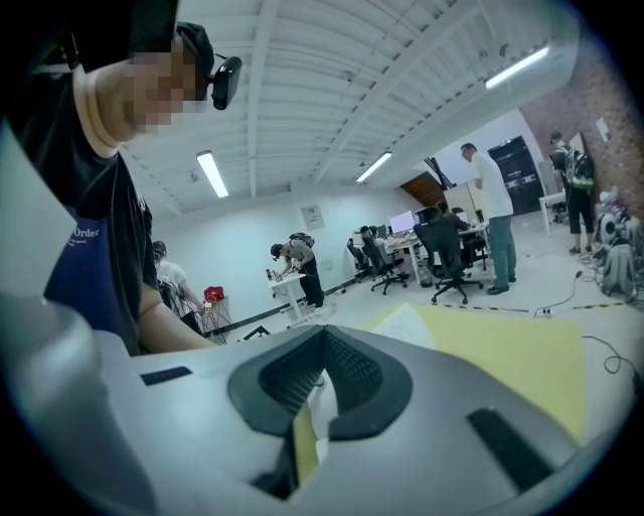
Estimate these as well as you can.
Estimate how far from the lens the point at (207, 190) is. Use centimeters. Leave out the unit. 259.3
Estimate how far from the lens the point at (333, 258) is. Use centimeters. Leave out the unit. 379.7
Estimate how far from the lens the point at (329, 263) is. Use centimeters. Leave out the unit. 374.0
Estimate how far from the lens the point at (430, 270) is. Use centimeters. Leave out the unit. 169.4
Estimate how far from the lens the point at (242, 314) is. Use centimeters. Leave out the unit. 298.1
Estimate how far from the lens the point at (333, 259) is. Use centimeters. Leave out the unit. 379.3
